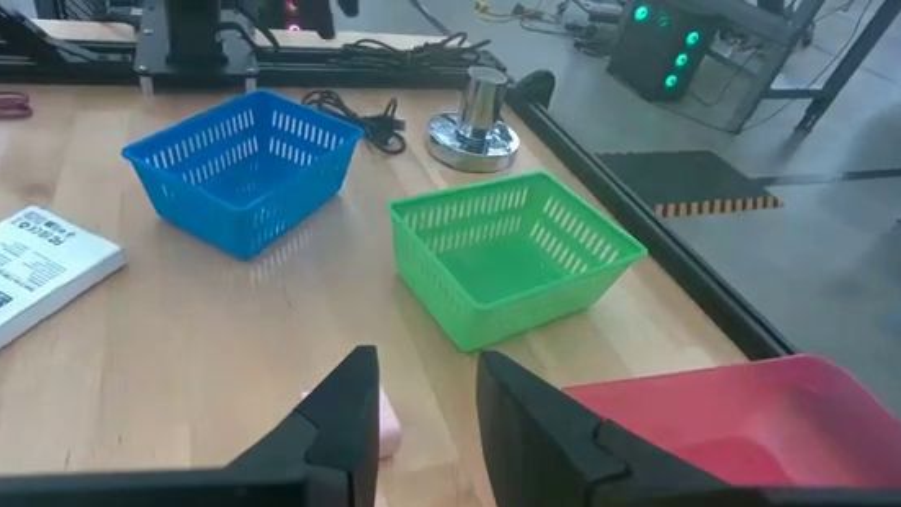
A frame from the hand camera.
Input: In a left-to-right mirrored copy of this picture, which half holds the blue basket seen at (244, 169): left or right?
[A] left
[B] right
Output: [B]
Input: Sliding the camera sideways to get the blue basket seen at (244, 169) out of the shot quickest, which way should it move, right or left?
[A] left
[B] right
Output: [B]
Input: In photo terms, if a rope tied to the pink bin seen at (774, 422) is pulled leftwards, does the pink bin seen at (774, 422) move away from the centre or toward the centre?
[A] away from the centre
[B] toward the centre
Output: [B]
